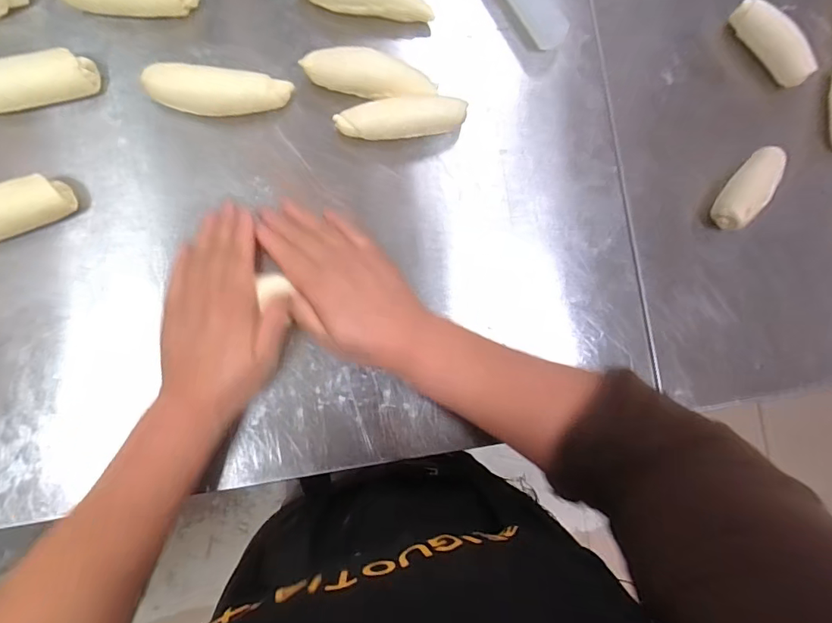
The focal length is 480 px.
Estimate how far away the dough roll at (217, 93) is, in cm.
38.7
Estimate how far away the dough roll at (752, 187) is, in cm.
44.4
